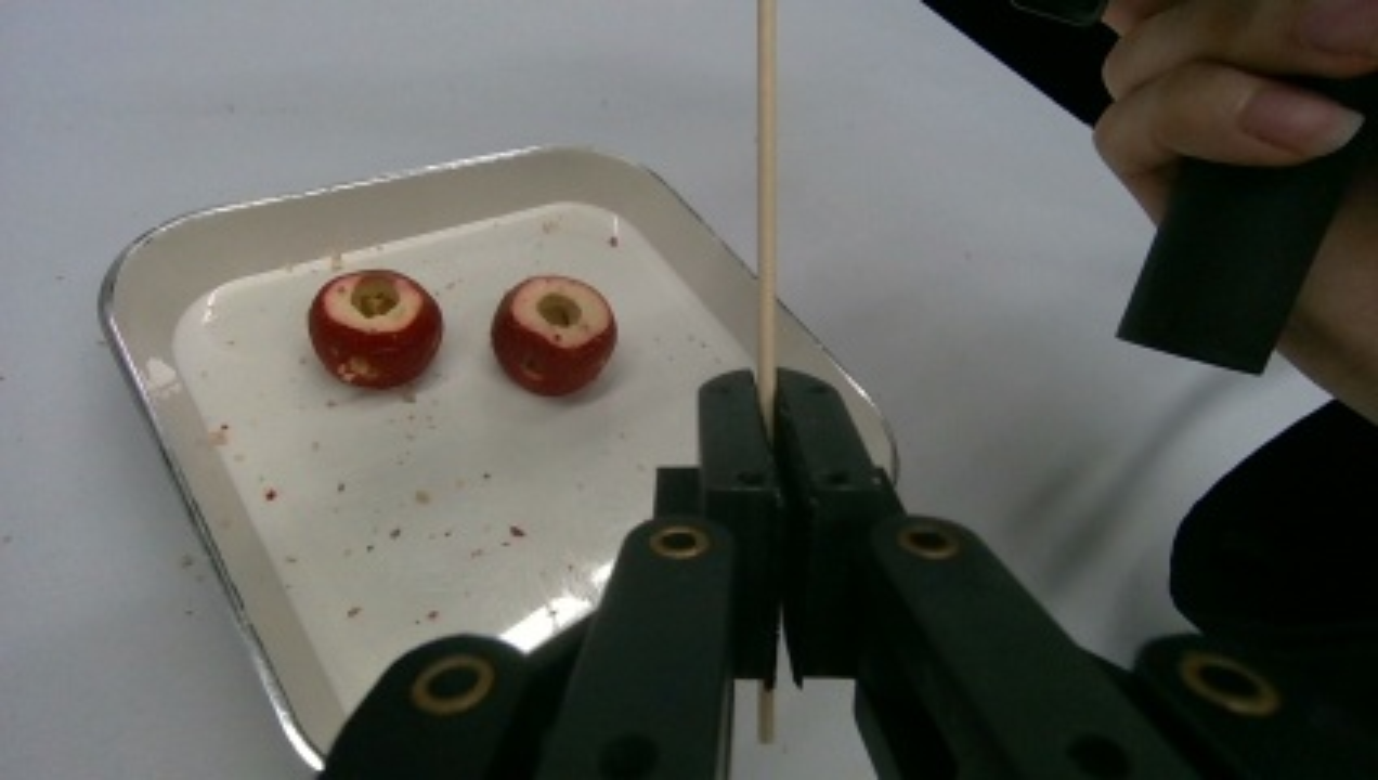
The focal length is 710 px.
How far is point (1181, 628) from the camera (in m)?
0.200
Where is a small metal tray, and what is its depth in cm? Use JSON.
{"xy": [414, 515], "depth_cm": 15.4}
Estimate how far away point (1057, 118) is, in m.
0.408
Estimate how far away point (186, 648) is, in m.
0.130
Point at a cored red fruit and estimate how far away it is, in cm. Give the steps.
Position in the image: (375, 320)
Edges: (375, 271), (375, 388)
Span in pixels = 388 - 271 = 117 px
Actual span ≈ 2.9 cm
Depth = focal length · actual span / span in pixels = 710 · 2.9 / 117 = 17.6 cm
